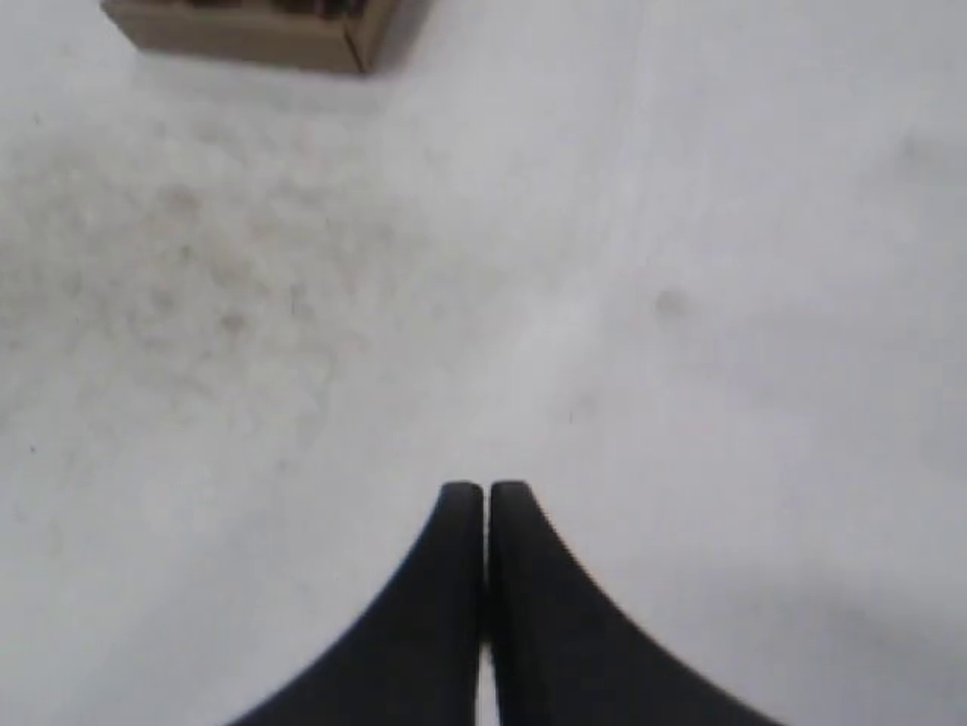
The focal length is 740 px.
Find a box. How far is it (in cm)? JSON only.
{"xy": [253, 31], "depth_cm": 40.9}
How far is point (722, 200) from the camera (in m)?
0.365
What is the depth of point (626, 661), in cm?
6.9
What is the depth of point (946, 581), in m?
0.280
